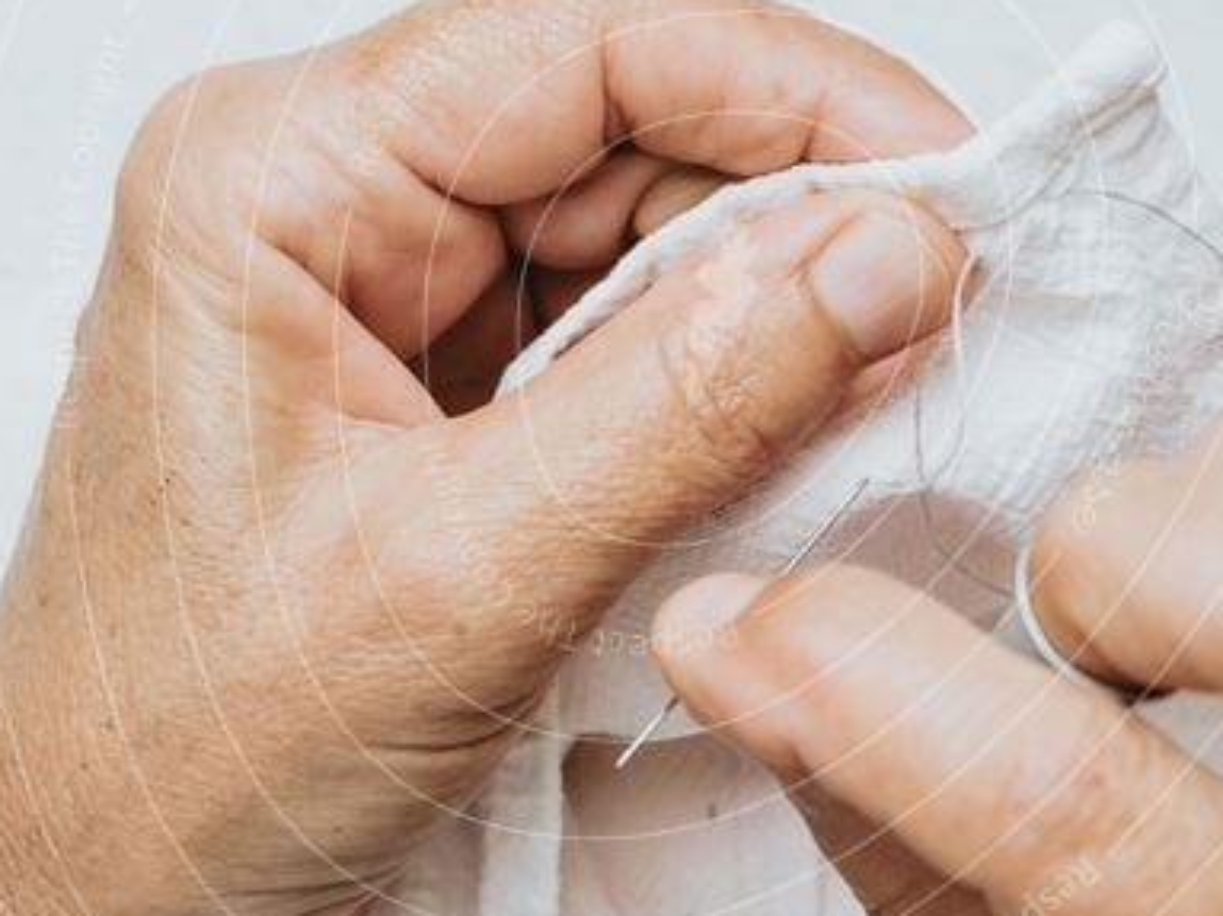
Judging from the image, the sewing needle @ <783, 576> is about 0.042 m long.
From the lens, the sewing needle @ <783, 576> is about 0.405 m away.
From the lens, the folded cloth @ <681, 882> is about 0.462 m away.
